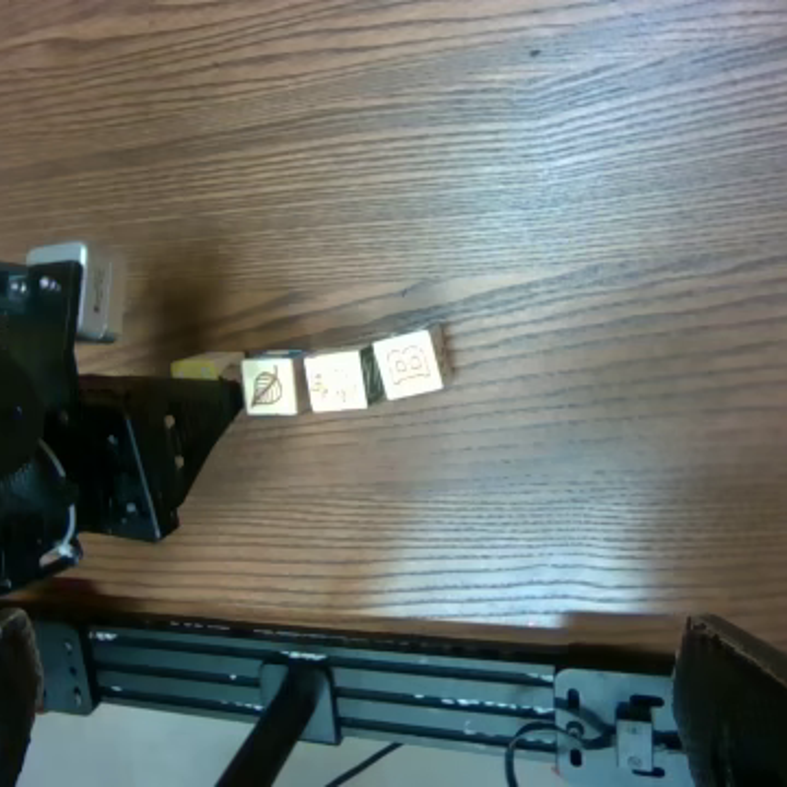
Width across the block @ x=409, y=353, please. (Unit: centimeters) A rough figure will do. It's about 3 centimeters across.
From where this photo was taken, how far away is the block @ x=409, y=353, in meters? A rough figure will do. Close to 0.35 meters.
